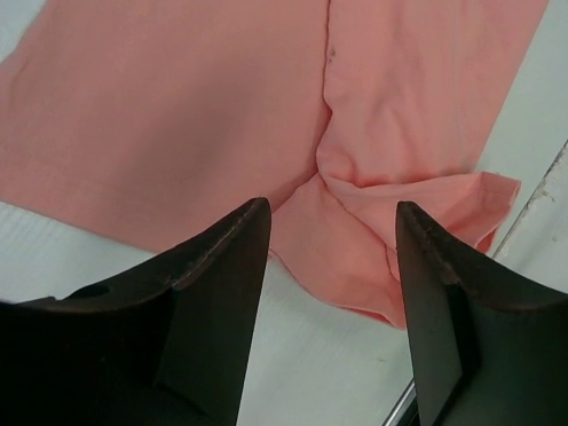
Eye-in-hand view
- From the wrist camera view, how far is the pink t-shirt at (377, 220) from the fingertips? Tell me briefly.
- About 15.8cm.
